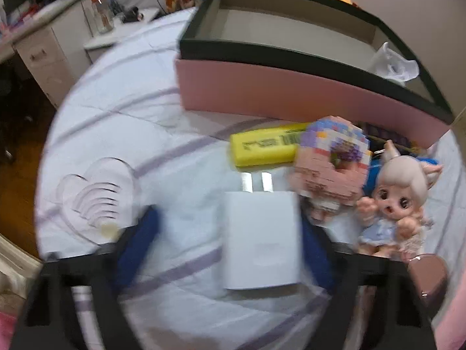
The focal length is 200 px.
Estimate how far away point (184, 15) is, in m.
0.244
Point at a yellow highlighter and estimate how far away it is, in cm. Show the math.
Pixel: (263, 148)
Edge pixels: (268, 127), (274, 166)
Apparent size = sqrt((274 - 268)^2 + (166 - 127)^2) = 39 px
Actual size: about 2.6 cm
Distance from the camera = focal length * actual size / apparent size = 200 * 2.6 / 39 = 13.3 cm
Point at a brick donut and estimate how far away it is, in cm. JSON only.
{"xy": [332, 161], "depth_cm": 11.0}
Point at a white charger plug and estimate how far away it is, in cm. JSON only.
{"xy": [261, 240], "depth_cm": 9.4}
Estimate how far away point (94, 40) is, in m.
0.748
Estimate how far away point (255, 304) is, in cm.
8.6
